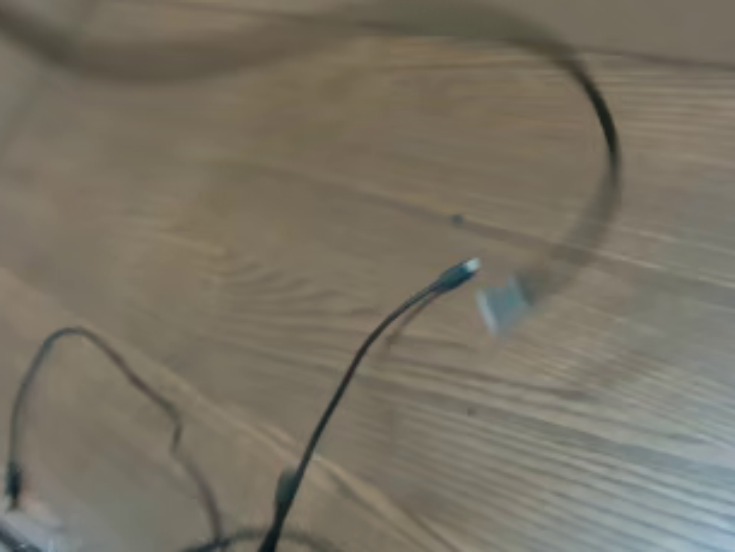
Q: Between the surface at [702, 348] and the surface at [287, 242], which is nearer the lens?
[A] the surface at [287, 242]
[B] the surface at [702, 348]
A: B
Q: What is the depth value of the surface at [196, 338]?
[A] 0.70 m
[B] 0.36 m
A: A
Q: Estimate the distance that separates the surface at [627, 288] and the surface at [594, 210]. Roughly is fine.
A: 0.07 m
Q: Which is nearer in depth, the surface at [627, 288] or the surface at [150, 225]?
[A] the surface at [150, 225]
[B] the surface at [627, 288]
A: B
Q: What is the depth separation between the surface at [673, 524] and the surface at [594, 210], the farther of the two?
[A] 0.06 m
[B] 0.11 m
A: B
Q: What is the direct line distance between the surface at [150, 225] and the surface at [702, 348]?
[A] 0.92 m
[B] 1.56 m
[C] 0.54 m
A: C
